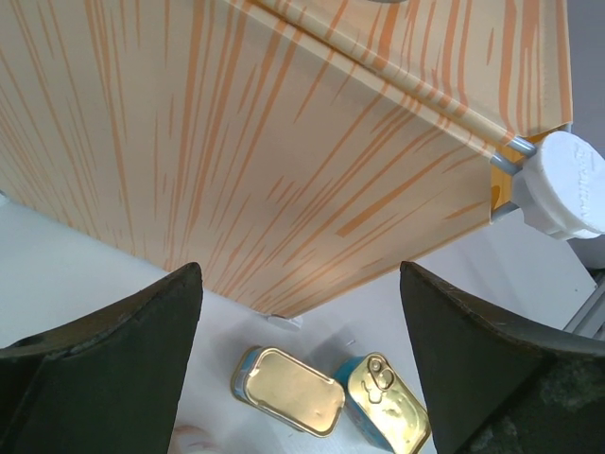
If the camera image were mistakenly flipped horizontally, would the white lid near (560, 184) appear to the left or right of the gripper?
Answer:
left
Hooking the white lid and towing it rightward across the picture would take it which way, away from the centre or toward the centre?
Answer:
away from the centre
